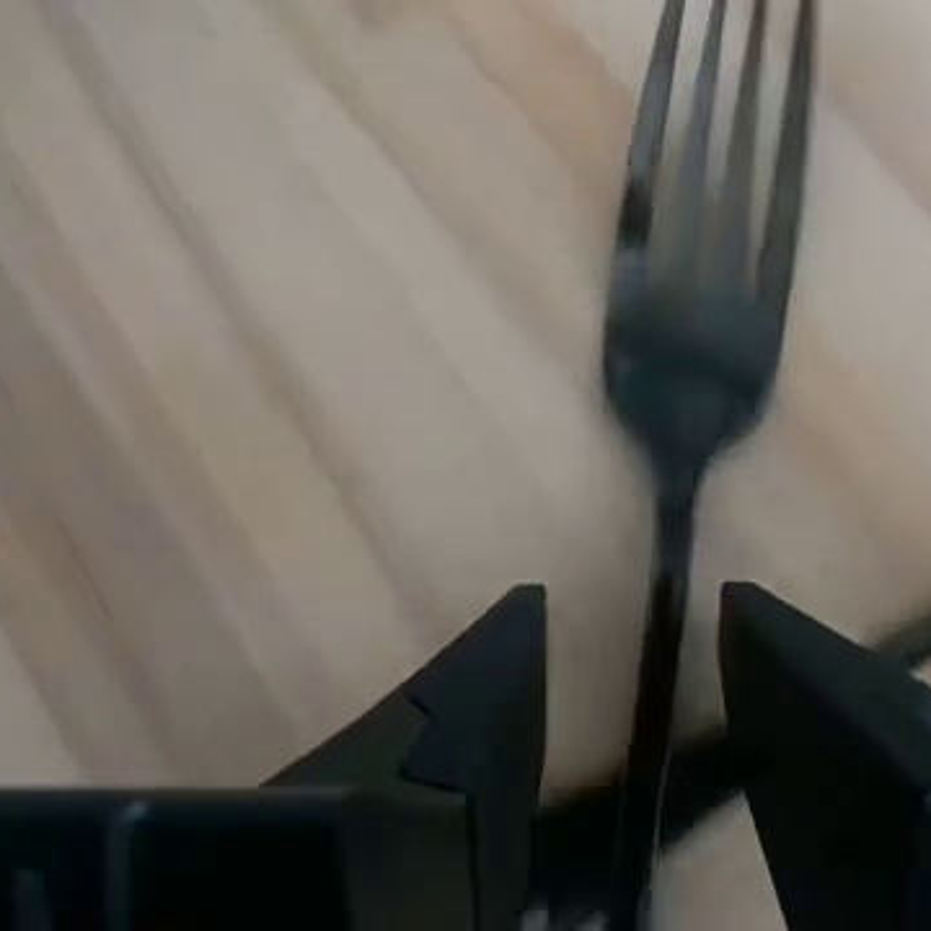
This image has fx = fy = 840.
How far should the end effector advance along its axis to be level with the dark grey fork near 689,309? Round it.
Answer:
Close to 1 in.
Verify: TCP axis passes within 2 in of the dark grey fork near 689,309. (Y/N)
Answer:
Y
